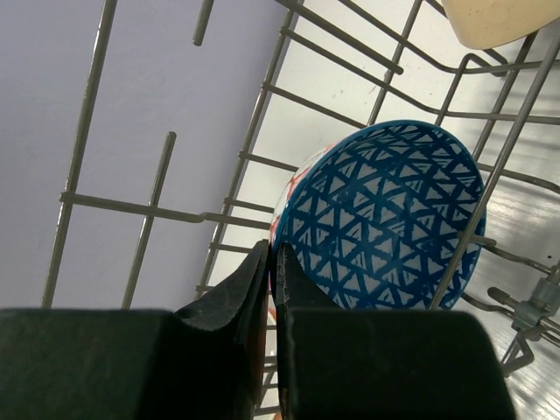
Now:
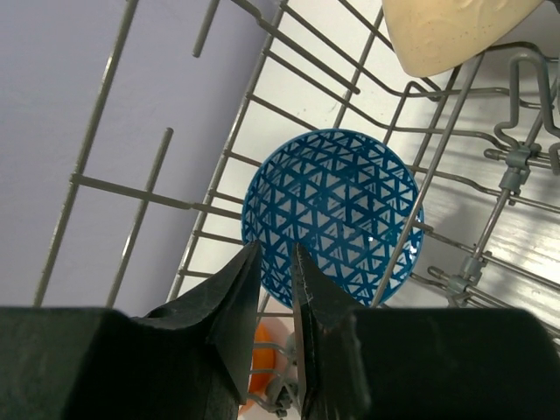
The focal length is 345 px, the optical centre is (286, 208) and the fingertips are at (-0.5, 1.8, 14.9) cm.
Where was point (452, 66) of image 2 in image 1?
[526, 34]
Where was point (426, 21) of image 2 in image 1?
out of view
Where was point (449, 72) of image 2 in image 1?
[521, 40]
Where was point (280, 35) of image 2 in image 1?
[302, 10]
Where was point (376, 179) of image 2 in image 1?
[427, 178]
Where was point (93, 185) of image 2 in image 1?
[87, 204]
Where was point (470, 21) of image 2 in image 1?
out of view
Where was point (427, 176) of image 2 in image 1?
[492, 175]
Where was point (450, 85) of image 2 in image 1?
[522, 56]
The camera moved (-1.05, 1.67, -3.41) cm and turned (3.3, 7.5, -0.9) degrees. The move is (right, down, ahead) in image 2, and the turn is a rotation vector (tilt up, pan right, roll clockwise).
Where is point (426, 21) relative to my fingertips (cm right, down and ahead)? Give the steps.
In image 1: out of view, so can't triangulate
Depth ≈ 19.8 cm
Right of the camera ≈ 8.1 cm
Down from the camera ≈ -10.9 cm
From the fingertips = (right, down, depth) - fingertips = (8.1, -10.9, 19.8) - (-0.5, 1.8, 14.9) = (8.6, -12.7, 4.9) cm
Between the fingers? no
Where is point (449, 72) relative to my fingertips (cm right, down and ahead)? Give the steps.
In image 1: (521, 40)
Lens distortion: small
With the camera's turn undone = (521, 40) rotated by (-3.3, -7.5, 0.9) degrees = (457, 78)
Shift in x = 457 - 449 = 8 px, too small to triangulate
Depth ≈ 29.4 cm
Right of the camera ≈ 14.0 cm
Down from the camera ≈ -11.7 cm
From the fingertips = (right, down, depth) - fingertips = (14.0, -11.7, 29.4) - (-0.5, 1.8, 14.9) = (14.5, -13.5, 14.5) cm
Between the fingers? no
